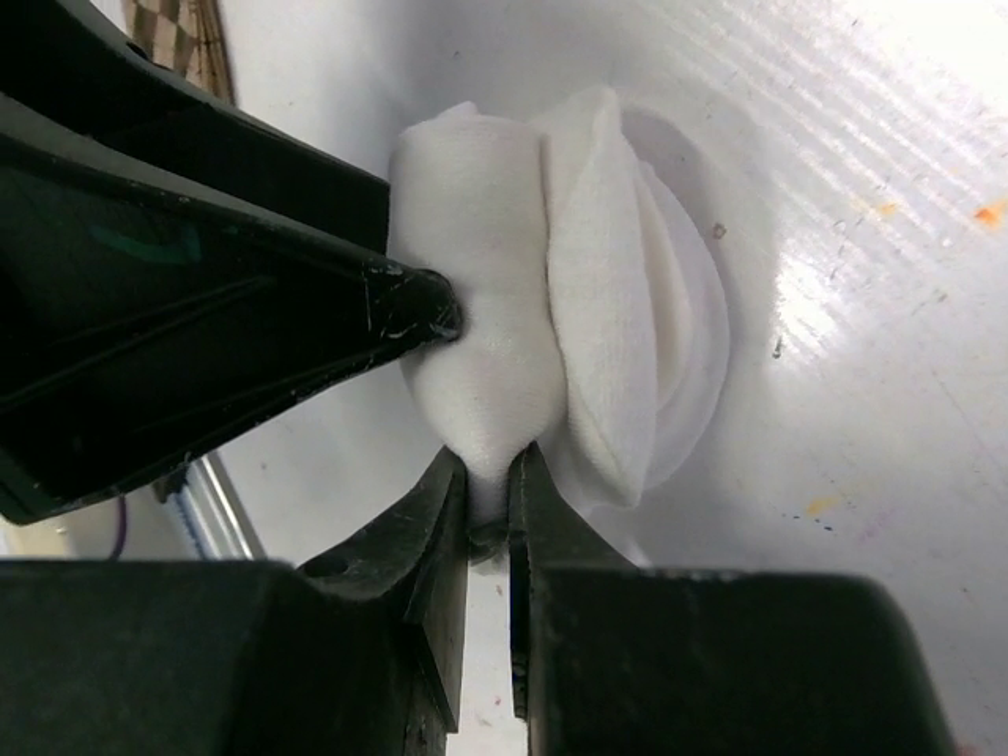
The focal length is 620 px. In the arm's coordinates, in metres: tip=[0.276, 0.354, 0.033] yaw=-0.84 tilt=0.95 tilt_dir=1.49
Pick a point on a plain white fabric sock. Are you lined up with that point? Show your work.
Plain white fabric sock: at (561, 243)
Where the gripper would land if it went straight down: (553, 431)
Offset right in the image ≈ 0.023 m
Offset up in the image ≈ 0.049 m
Image right, in the arm's axes = (cos(yaw), sin(yaw)) = (cos(-0.84), sin(-0.84)) = (0.667, -0.745)
Image up, in the arm's axes = (-sin(yaw), cos(yaw)) = (0.745, 0.667)
Move = offset right · image right + offset up · image up = 0.023 · (0.667, -0.745) + 0.049 · (0.745, 0.667) = (0.052, 0.016) m
Goal = tip + move = (0.276, 0.354) + (0.052, 0.016) = (0.328, 0.370) m
Length of the move = √(0.052² + 0.016²) = 0.054 m
Lined up (within 0.02 m)? 0.054 ≥ 0.02, so no
